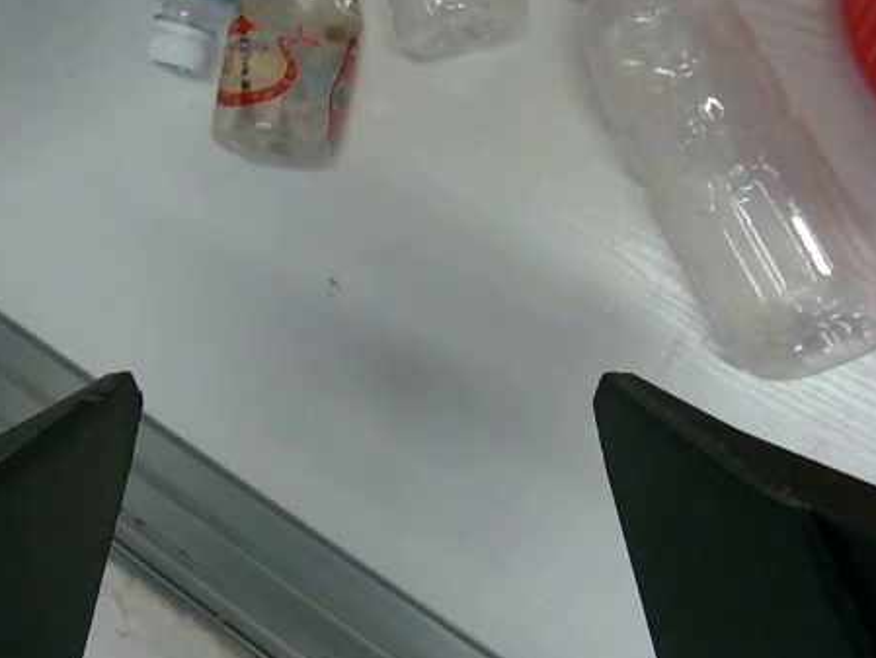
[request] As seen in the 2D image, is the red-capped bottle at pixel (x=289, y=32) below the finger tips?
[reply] no
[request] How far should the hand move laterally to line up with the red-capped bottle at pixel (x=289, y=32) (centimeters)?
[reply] 3.5 left
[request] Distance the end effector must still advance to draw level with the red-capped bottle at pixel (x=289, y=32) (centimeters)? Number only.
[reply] 23.9
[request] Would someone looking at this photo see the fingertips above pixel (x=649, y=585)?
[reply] yes
